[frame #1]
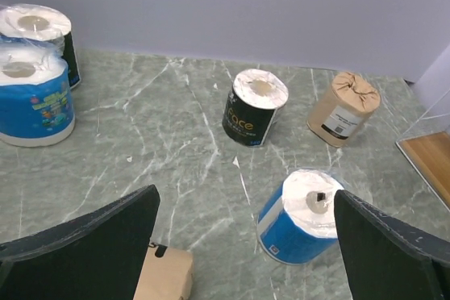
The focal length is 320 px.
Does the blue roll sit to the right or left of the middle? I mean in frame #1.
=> Right.
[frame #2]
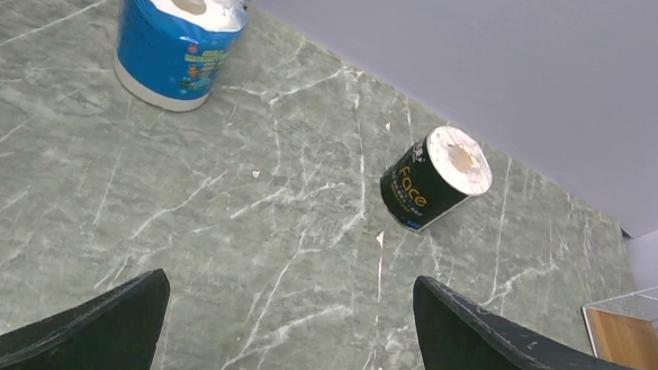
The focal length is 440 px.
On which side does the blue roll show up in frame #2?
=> Left.
